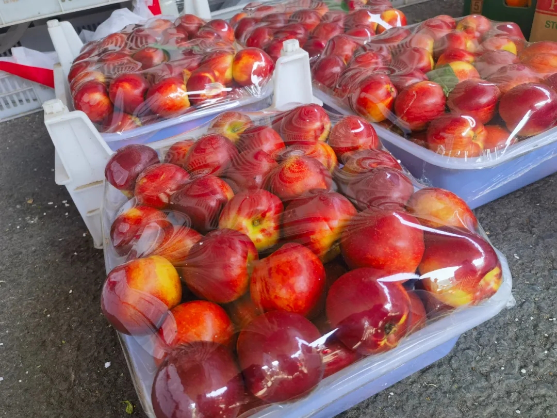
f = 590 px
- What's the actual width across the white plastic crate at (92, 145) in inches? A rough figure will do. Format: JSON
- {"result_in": 13}
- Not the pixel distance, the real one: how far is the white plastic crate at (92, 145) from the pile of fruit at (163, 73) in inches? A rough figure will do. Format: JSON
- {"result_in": 6}
